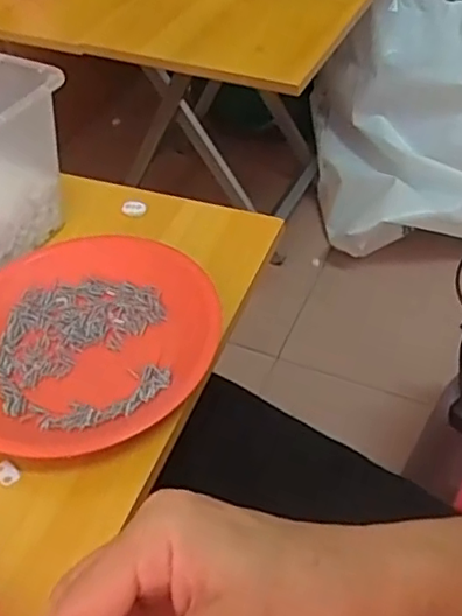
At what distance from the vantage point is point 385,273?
1.189 m

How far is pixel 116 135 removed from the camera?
45.36 inches

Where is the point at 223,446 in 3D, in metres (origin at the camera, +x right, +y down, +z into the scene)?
(-0.005, 0.096, 0.505)

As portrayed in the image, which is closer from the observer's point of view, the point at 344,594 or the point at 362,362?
the point at 344,594

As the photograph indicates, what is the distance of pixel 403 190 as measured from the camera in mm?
1077

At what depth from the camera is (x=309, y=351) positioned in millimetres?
1113

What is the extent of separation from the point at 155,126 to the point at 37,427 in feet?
2.491

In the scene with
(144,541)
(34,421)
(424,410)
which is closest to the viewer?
(144,541)

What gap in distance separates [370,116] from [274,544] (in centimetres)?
100.3

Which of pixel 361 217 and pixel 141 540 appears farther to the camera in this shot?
pixel 361 217

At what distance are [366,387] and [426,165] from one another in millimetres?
385

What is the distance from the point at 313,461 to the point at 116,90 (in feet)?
2.476

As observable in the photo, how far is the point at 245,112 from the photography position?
1239 millimetres

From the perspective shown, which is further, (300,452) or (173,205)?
(173,205)

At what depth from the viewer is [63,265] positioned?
0.557m

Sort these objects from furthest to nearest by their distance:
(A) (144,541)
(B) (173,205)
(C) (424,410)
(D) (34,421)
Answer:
(C) (424,410), (B) (173,205), (D) (34,421), (A) (144,541)

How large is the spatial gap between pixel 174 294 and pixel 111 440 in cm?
13.0

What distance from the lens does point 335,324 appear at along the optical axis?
1.155 metres

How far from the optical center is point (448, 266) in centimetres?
117.1

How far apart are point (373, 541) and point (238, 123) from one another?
3.506 feet

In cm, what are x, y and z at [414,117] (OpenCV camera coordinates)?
(30.4, -31.6, 110.8)

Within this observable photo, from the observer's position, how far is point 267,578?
0.251 metres

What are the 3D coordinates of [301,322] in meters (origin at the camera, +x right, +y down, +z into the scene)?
(0.118, 0.022, 1.152)
